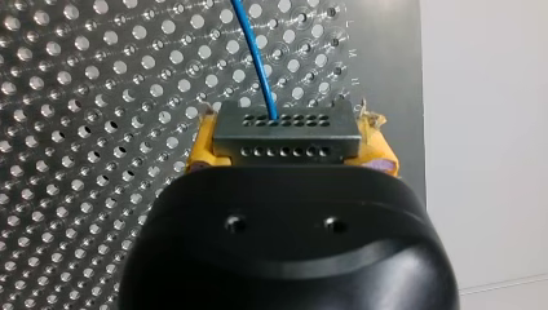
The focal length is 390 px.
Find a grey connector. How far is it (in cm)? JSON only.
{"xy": [287, 122], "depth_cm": 13.3}
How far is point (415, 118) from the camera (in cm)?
29.9
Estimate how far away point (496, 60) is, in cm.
29.0
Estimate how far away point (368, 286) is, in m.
0.065
